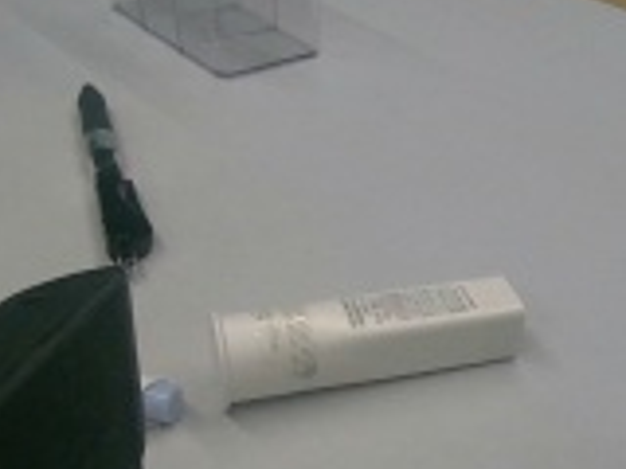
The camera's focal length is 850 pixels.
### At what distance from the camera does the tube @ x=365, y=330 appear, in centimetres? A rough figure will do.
around 23 centimeters

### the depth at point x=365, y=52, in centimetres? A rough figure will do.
around 46 centimeters

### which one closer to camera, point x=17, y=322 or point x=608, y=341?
point x=17, y=322

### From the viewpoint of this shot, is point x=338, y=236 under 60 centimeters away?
yep

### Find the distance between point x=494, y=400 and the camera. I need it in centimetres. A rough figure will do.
around 24 centimeters

